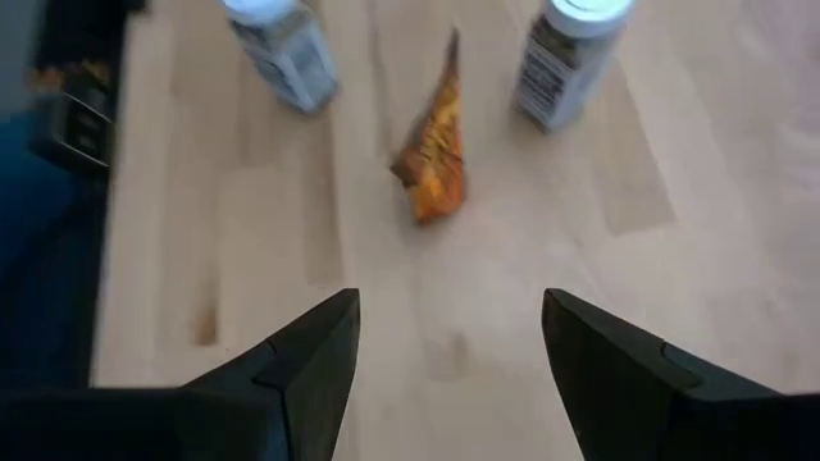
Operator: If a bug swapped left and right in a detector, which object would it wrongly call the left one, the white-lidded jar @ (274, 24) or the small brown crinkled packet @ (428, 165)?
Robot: the small brown crinkled packet
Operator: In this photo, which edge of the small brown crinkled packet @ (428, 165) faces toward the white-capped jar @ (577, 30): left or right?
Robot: right
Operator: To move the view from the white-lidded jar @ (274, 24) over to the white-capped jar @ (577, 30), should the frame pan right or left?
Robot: right
